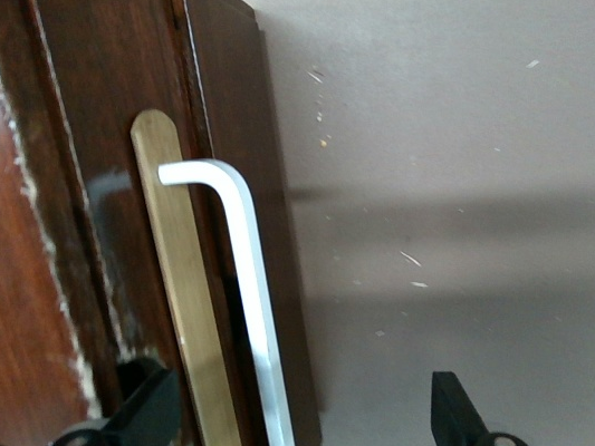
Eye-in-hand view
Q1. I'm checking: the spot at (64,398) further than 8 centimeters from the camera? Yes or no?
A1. yes

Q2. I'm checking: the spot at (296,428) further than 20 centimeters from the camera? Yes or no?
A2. yes

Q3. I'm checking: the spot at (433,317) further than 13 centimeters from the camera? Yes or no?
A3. yes

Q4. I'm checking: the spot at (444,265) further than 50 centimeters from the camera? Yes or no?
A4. no

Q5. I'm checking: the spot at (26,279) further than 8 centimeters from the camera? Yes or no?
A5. yes

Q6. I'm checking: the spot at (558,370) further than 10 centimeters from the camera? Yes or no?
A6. yes

